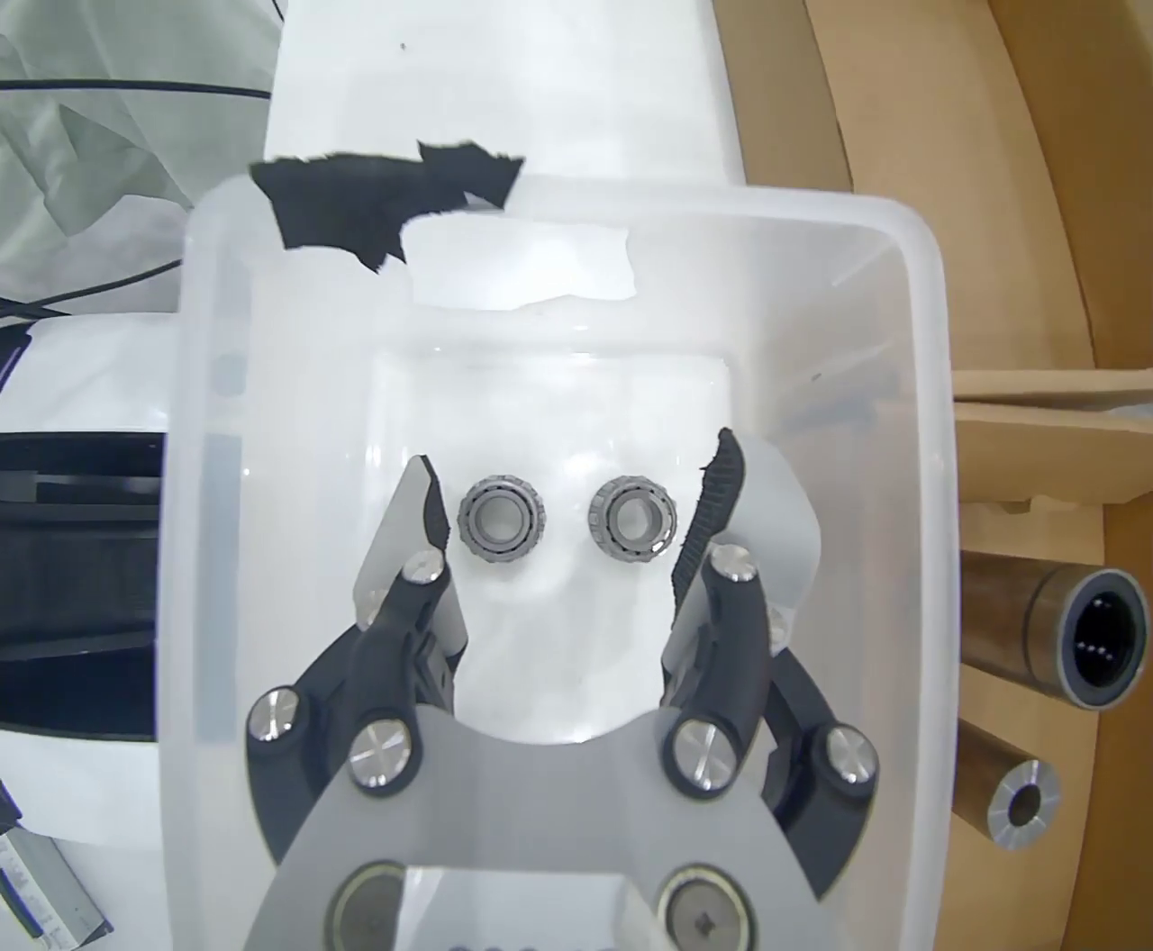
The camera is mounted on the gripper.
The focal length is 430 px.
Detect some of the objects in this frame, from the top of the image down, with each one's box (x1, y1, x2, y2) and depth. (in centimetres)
- clear plastic bin: [160, 177, 958, 951], 14.5 cm
- black and white device: [246, 430, 878, 951], 5.2 cm
- metal roller bearing: [458, 475, 546, 563], 18.4 cm
- metal roller bearing: [588, 476, 676, 562], 19.4 cm

